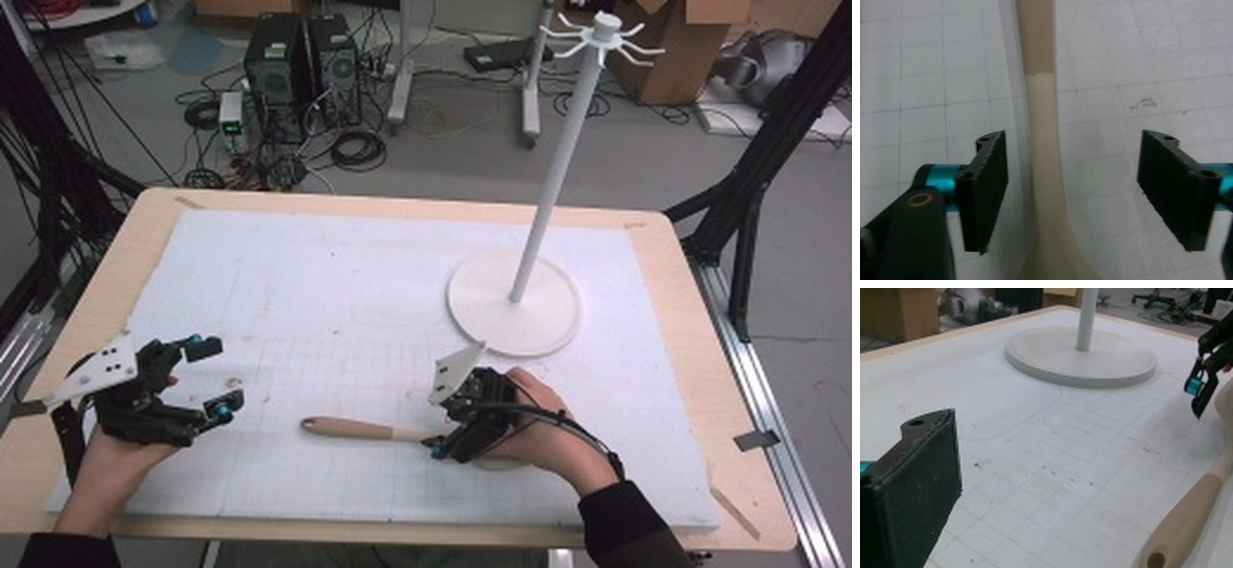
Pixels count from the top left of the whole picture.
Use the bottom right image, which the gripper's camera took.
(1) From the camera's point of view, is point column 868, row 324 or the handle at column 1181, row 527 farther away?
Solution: It's point column 868, row 324.
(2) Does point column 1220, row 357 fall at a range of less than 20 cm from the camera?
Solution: No.
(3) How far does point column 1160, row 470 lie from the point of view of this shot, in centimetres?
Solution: I'd estimate 29.5 cm.
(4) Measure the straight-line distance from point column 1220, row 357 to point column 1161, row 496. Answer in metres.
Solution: Somewhere around 0.132 m.
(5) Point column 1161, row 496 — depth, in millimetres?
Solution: 267 mm, roughly.
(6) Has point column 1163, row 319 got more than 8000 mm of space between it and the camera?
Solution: No.
